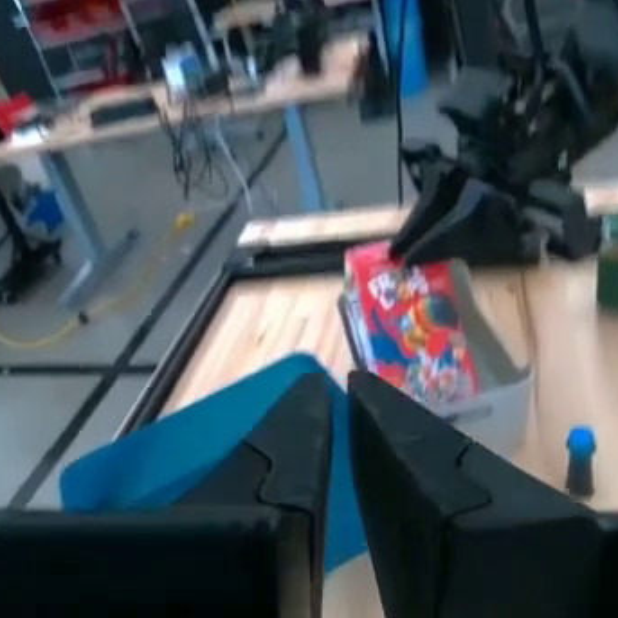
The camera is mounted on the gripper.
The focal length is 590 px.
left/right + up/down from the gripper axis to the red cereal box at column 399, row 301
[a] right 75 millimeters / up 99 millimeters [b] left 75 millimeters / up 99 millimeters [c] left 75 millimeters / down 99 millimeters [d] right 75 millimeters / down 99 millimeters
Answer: d
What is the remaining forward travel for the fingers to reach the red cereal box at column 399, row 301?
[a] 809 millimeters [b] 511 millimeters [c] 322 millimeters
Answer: c
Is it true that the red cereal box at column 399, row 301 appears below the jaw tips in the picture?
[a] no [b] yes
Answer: a
